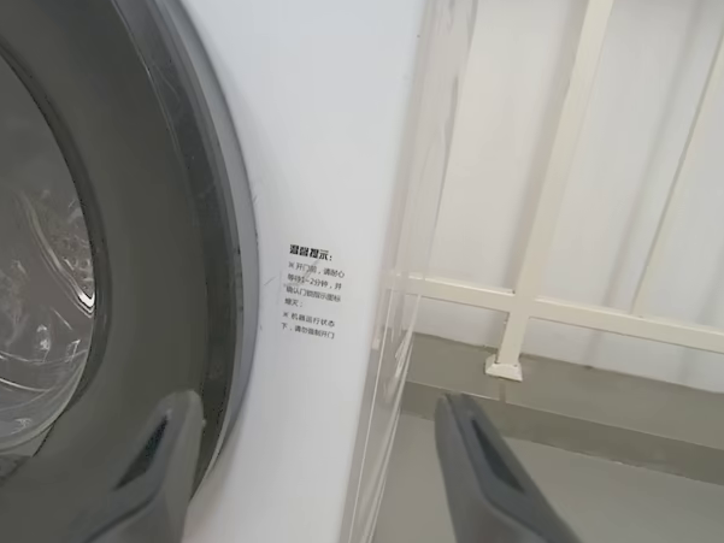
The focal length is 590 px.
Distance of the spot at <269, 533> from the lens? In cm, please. I'd estimate 34.5 centimetres.
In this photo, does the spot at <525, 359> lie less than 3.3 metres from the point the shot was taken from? yes
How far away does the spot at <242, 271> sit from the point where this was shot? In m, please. The depth is 0.290 metres.
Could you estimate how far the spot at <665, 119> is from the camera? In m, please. 1.210 metres, roughly.
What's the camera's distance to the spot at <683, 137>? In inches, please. Close to 47.6 inches.
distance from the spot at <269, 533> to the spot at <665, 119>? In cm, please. I get 115.0 centimetres.
